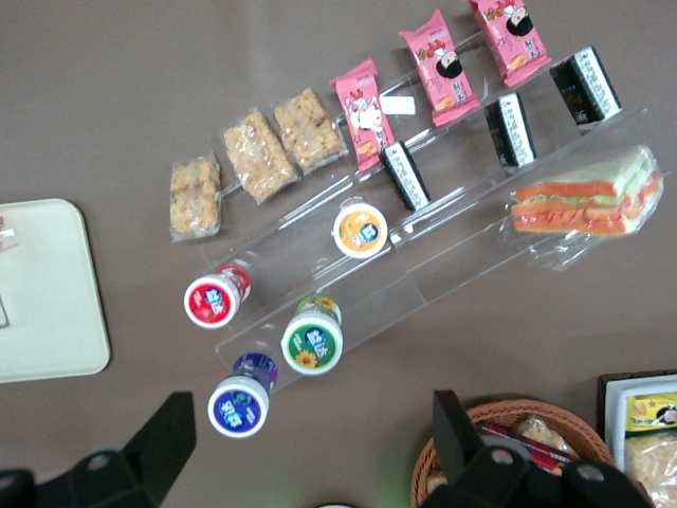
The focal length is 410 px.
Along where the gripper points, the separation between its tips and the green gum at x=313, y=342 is 20.8 centimetres.
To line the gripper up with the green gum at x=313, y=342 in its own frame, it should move 1.8 centimetres to the left and 5.3 centimetres down.
